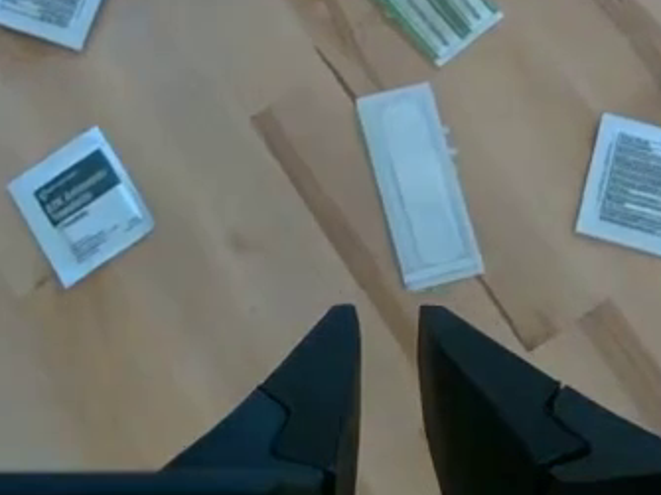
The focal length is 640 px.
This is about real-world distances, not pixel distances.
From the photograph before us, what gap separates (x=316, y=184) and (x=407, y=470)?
128 mm

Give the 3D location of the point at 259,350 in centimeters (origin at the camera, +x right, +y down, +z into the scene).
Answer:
(-3.1, 4.4, 27.8)

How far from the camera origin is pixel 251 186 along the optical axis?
0.942ft

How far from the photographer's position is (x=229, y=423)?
0.222 feet

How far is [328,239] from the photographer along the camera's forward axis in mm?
282

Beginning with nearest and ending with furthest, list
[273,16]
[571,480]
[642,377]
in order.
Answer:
1. [571,480]
2. [642,377]
3. [273,16]

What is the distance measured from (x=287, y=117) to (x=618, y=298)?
0.543 feet

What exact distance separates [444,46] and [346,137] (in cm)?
6.2

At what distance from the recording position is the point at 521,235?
27.8cm

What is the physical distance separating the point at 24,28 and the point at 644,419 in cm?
32.6

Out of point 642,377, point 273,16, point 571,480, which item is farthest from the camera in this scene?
point 273,16

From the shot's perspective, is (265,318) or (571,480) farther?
(265,318)

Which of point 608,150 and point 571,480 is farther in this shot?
point 608,150

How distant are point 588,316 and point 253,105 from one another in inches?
6.87

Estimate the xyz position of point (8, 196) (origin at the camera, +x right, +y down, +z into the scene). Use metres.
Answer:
(-0.146, -0.023, 0.291)

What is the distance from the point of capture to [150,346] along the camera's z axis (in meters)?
0.280

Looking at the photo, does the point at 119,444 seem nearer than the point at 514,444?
No

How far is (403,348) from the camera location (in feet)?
0.902

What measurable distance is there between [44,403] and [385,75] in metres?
0.209

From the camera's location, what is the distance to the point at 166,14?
299 millimetres

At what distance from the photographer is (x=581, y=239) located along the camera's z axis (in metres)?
0.277

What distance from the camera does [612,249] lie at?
0.905ft

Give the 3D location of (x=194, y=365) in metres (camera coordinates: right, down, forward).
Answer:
(-0.059, 0.051, 0.278)
